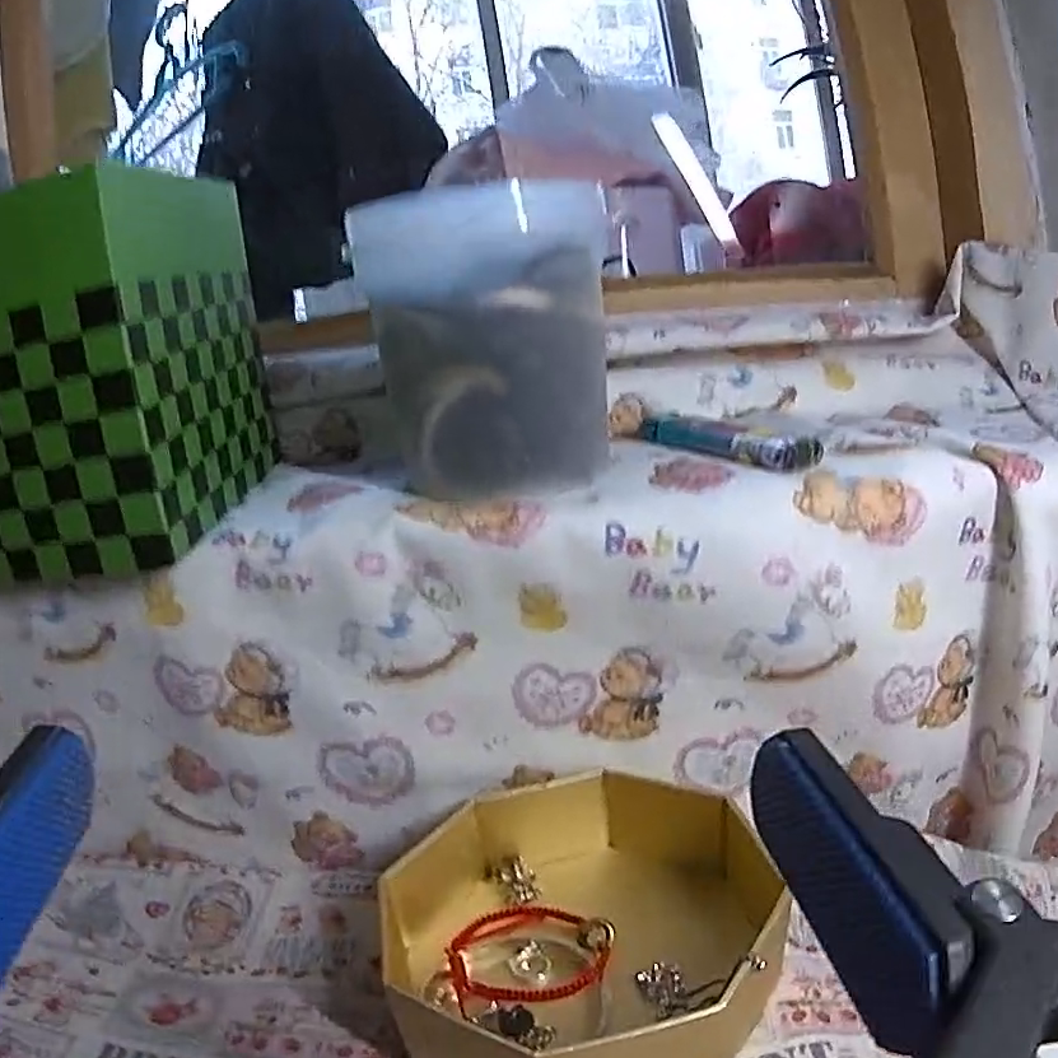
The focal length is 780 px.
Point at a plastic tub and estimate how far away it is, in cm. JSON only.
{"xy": [483, 282], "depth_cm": 24.1}
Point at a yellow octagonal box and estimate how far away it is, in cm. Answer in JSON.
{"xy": [667, 862], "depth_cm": 25.8}
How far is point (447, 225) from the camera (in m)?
0.236
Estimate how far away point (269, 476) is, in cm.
33.5
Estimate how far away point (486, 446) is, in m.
0.260
